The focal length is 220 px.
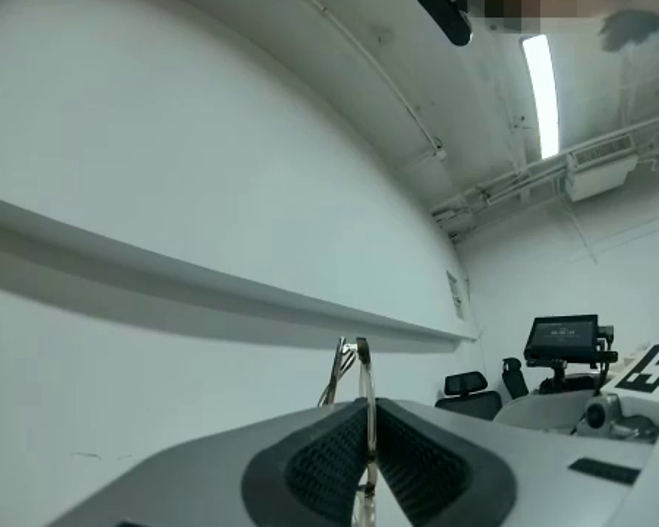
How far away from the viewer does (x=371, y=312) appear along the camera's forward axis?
0.99 m

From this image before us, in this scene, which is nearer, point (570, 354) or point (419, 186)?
point (570, 354)

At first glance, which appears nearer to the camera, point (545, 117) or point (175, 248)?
point (175, 248)

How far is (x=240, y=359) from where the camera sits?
25.43 inches

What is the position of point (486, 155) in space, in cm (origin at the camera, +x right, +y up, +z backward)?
(174.4, 130.4, -203.8)

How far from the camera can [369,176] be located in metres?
1.64

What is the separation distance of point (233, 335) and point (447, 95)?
2.39 m

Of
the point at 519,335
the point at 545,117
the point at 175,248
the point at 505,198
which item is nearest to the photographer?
the point at 175,248

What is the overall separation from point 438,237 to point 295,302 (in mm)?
2353

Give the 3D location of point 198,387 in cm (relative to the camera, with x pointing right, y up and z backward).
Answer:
(-37.6, -32.9, -52.8)

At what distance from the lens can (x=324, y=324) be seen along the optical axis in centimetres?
95.3

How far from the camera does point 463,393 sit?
137.1 cm

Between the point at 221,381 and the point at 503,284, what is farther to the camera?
the point at 503,284

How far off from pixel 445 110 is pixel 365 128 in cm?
79.3

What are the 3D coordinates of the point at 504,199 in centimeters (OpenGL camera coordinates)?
(252.6, 102.2, -260.6)

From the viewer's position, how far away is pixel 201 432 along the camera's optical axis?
474 millimetres

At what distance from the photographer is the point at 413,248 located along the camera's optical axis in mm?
1743

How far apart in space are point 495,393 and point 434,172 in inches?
90.76

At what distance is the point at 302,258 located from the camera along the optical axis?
0.81 meters

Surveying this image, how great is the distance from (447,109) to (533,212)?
2.14 metres

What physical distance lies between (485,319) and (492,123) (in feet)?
7.89

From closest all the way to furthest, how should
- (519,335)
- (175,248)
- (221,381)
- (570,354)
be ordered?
1. (570,354)
2. (175,248)
3. (221,381)
4. (519,335)

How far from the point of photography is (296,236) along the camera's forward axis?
0.84 m
